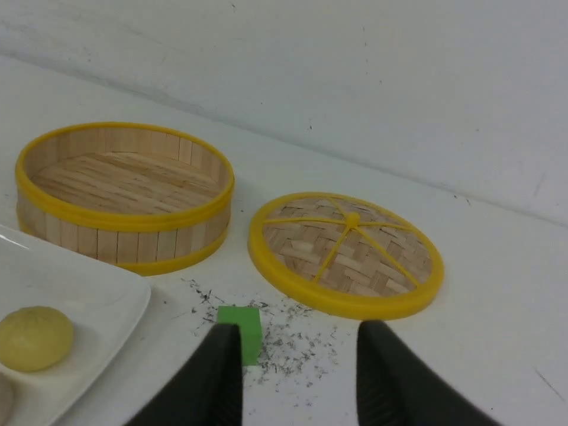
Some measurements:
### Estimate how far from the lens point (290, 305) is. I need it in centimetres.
about 51.7 centimetres

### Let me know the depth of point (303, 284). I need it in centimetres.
about 51.9 centimetres

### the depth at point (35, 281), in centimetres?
about 47.4 centimetres

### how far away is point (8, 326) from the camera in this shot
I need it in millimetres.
about 381 millimetres

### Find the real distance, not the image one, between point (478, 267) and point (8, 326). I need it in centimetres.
about 50.2 centimetres

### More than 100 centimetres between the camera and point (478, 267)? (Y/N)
N

